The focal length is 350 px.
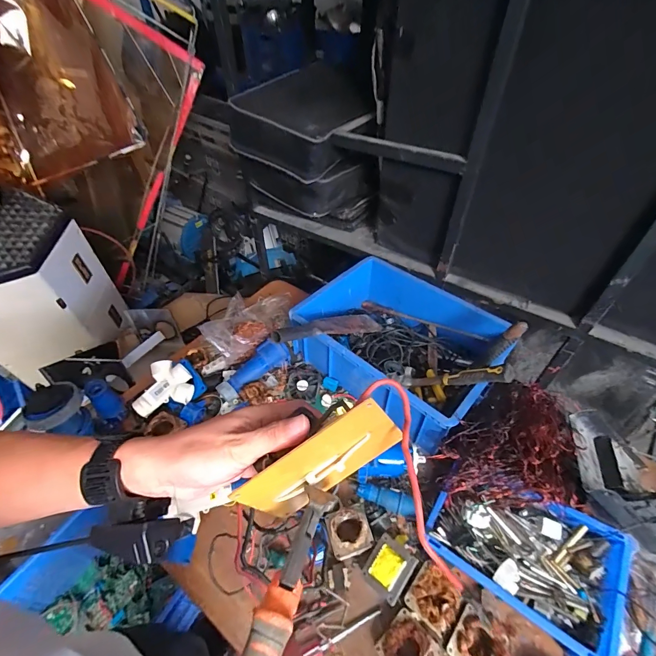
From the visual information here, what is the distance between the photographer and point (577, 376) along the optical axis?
1.184 m

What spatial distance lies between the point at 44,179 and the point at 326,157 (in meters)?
1.088

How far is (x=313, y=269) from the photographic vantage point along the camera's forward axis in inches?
81.44

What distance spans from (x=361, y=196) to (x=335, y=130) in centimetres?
26.4

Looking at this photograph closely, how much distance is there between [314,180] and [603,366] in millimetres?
1095

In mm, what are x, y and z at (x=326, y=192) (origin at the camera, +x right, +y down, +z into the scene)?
(-4, -412, 1056)

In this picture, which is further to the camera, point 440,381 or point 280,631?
point 440,381

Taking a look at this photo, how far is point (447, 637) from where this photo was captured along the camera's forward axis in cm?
59.3

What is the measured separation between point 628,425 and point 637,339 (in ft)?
1.578

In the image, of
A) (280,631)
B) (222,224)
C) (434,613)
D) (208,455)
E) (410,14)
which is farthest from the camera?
(222,224)

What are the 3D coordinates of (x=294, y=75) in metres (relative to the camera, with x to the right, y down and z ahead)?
(-0.105, -0.791, 1.087)

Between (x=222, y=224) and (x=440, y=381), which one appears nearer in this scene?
(x=440, y=381)

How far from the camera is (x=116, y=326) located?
4.694 ft

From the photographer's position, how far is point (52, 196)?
142.4cm

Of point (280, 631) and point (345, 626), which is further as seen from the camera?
point (345, 626)

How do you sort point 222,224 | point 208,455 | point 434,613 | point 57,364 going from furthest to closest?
point 222,224
point 57,364
point 434,613
point 208,455

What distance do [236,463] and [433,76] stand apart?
90.9 centimetres

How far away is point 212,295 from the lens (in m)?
1.636

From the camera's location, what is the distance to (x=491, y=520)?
2.142 ft

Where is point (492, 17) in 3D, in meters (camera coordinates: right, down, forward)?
(0.302, -0.572, 0.639)

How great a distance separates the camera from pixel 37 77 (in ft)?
3.792

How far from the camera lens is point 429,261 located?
1029 mm

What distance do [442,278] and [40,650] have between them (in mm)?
1004
